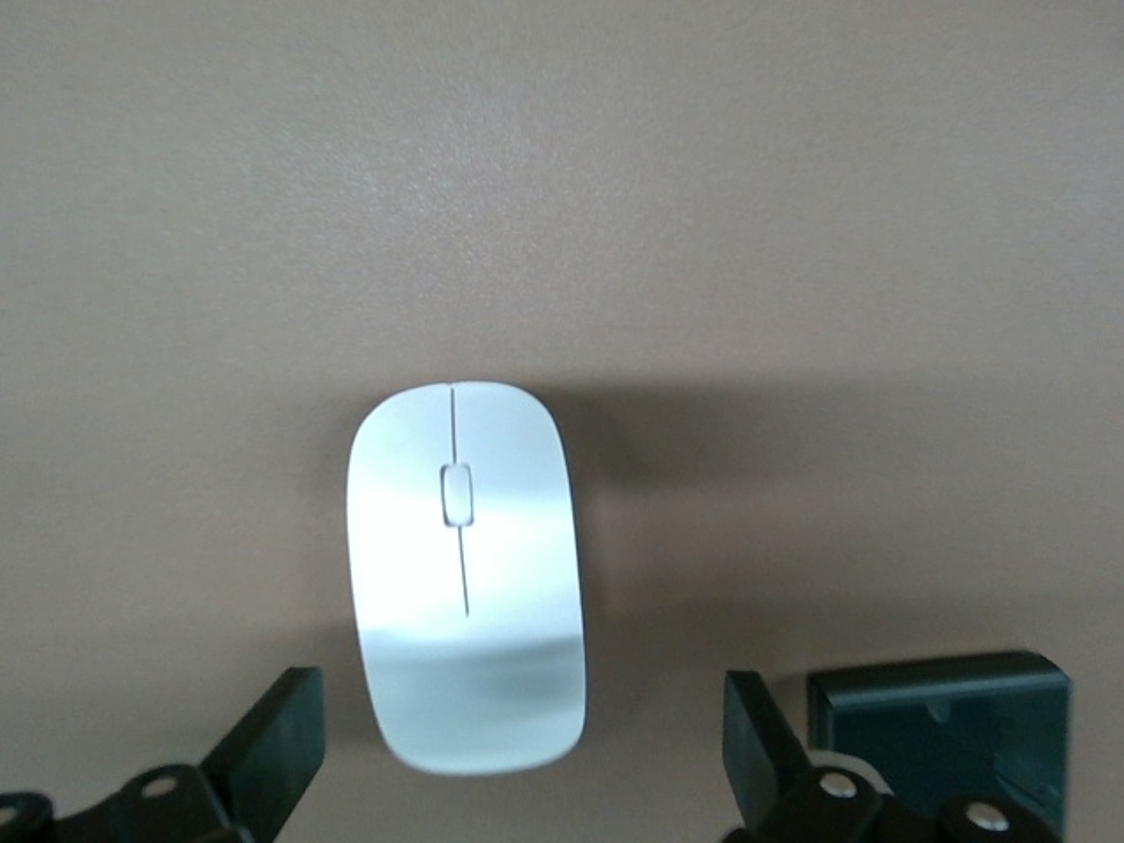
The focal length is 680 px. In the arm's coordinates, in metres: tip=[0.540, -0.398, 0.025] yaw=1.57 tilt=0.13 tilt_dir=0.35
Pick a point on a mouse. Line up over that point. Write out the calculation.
Mouse: at (466, 573)
Spot straight below the gripper: (525, 650)
Gap right in the image ≈ -0.014 m
Gap up in the image ≈ 0.022 m
Image right, in the arm's axes = (cos(yaw), sin(yaw)) = (cos(1.57), sin(1.57)) = (0.001, 1.000)
Image up, in the arm's axes = (-sin(yaw), cos(yaw)) = (-1.000, 0.001)
Move = gap right · image right + gap up · image up = -0.014 · (0.001, 1.000) + 0.022 · (-1.000, 0.001) = (-0.022, -0.014) m
Target = tip + move = (0.540, -0.398) + (-0.022, -0.014) = (0.518, -0.412) m
Length of the move = √((-0.022)² + (-0.014)²) = 0.026 m
Lined up to begin with (within 0.02 m)? 0.026 ≥ 0.02, so no
